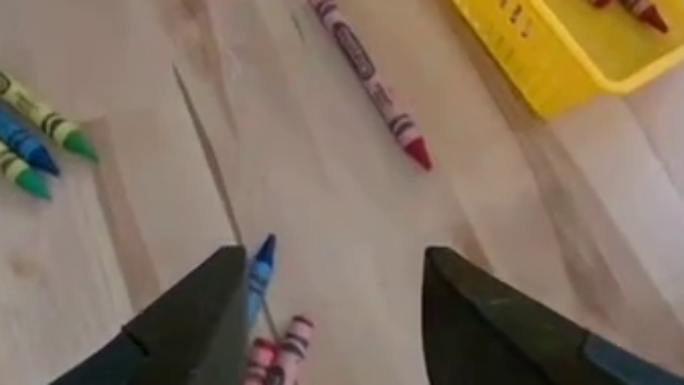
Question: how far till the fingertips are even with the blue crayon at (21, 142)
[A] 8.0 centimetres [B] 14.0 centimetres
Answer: [B] 14.0 centimetres

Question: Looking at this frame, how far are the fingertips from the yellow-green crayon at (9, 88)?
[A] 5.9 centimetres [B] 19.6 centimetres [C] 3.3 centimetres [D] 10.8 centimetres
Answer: [B] 19.6 centimetres

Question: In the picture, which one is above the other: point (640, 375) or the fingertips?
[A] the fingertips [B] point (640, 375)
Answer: [A] the fingertips

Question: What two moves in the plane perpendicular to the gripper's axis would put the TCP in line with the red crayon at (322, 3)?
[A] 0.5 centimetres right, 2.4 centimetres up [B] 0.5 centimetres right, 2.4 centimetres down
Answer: [A] 0.5 centimetres right, 2.4 centimetres up

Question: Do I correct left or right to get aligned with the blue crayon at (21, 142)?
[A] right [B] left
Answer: [B] left

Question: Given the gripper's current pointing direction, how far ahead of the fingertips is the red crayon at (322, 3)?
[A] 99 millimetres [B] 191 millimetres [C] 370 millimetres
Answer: [B] 191 millimetres

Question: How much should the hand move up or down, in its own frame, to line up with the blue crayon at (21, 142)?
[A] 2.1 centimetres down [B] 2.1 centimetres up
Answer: [A] 2.1 centimetres down

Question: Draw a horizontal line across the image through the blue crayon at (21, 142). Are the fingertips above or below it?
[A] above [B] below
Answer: [B] below

